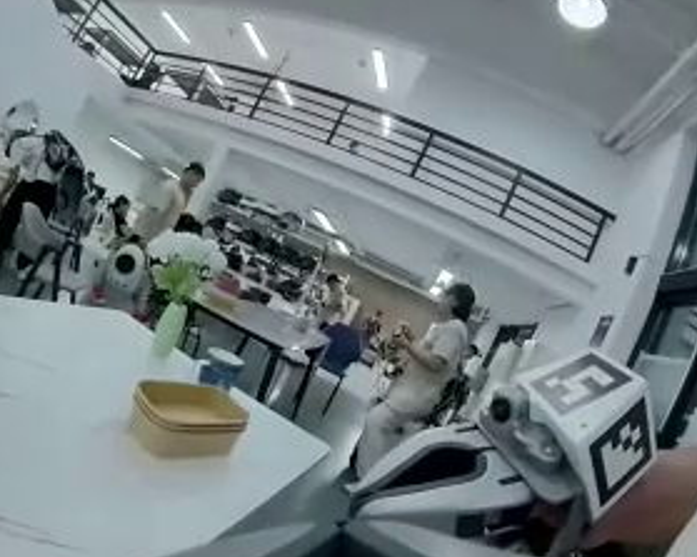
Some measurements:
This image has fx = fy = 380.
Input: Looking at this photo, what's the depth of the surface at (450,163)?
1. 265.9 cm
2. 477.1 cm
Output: 2. 477.1 cm
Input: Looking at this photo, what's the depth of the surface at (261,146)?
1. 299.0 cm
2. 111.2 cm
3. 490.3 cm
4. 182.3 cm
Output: 3. 490.3 cm
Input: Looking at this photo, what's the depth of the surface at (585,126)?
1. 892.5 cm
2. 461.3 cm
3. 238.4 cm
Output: 2. 461.3 cm
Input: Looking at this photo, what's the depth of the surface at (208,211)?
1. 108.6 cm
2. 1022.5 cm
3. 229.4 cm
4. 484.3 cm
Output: 4. 484.3 cm
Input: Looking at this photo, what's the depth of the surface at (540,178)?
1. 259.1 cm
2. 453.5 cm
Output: 2. 453.5 cm
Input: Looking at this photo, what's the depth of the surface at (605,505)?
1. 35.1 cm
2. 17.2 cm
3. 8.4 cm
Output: 2. 17.2 cm
